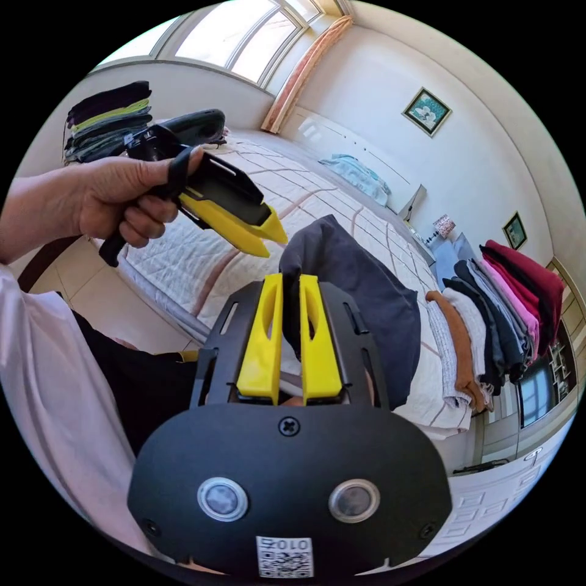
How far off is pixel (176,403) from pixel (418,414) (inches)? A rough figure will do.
Around 17 inches.
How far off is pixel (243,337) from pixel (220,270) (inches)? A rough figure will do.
Around 7 inches.
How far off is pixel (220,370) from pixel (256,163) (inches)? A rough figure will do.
Around 27 inches.
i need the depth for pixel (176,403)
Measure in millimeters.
Pixel (176,403) sits about 158 millimeters away.
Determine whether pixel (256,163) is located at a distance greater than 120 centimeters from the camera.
Nope
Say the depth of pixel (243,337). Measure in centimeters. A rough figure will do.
It's 8 centimeters away.
